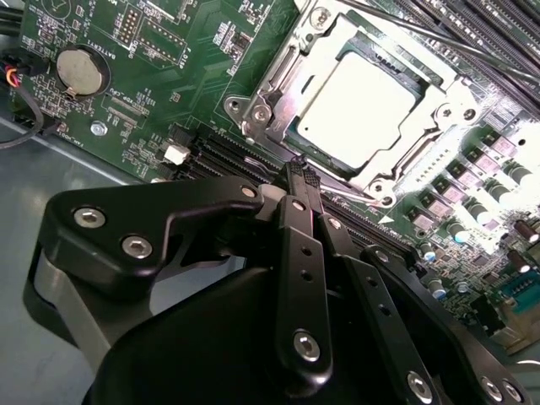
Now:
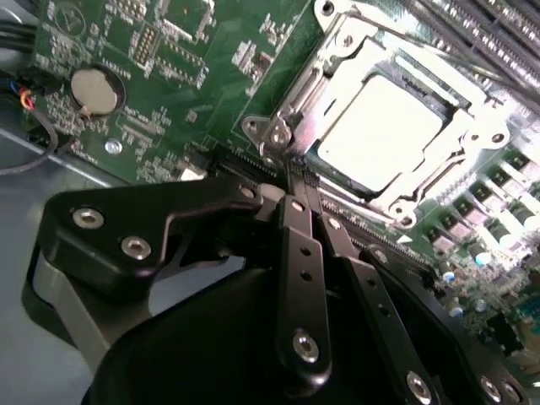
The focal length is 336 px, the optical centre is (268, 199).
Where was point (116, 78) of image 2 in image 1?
[100, 58]
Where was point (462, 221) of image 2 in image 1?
[440, 199]
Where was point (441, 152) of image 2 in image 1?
[416, 129]
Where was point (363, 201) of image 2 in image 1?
[343, 180]
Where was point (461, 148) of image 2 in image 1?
[436, 125]
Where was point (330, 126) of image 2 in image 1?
[308, 103]
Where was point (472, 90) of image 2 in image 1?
[442, 67]
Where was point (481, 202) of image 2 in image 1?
[457, 178]
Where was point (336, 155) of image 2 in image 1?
[316, 132]
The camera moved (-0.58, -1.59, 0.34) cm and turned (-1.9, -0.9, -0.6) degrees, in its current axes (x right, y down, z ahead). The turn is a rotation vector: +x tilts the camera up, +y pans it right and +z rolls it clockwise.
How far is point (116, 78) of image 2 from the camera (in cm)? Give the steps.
Same point in image 1: (100, 58)
Lens distortion: small
Without the rotation = (100, 58) rotated by (1.9, 0.9, 0.6) degrees = (106, 44)
Parallax in y = 44 - 78 = -34 px
Pixels from centre = 44 - 199 = -155 px
Depth = (focal length × move down - pixels from centre × move ahead) / parallax = (336 × (-1.59) - (-155) × 0.34) / (-34) = (-534.24 - (-52.7)) / (-34) = -481.54 / (-34) = 14.2 cm
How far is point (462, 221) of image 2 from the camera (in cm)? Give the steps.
Same point in image 1: (440, 199)
Lens distortion: small
Without the rotation = (440, 199) rotated by (1.9, 0.9, 0.6) degrees = (447, 190)
Parallax in y = 190 - 221 = -31 px
Pixels from centre = 190 - 199 = -9 px
Depth = (focal length × move down - pixels from centre × move ahead) / parallax = (336 × (-1.59) - (-9) × 0.34) / (-31) = (-534.24 - (-3.06)) / (-31) = -531.18 / (-31) = 17.1 cm
